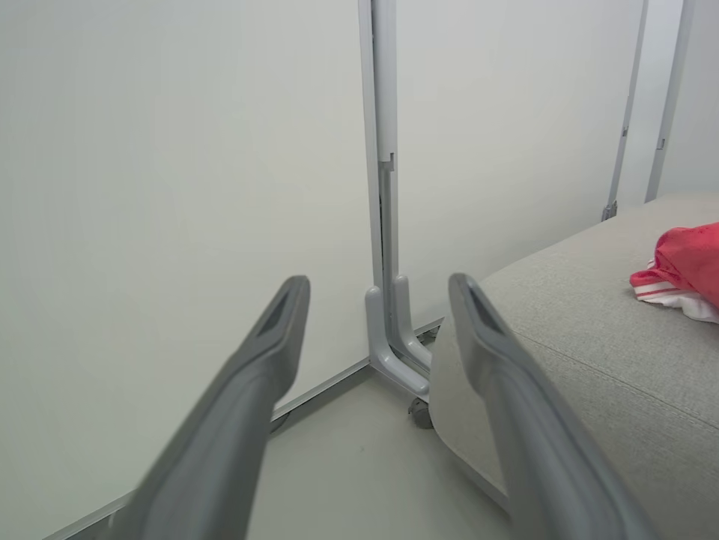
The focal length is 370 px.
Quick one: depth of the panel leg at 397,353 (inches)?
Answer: Roughly 34.0 in from the viewpoint.
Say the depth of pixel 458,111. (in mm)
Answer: Maybe 754 mm.
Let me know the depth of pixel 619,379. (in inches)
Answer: I'd say 13.0 in.
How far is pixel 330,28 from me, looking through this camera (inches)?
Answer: Somewhere near 21.5 in.
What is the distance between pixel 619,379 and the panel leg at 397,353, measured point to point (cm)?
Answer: That's roughly 56.3 cm.
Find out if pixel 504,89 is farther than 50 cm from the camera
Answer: Yes
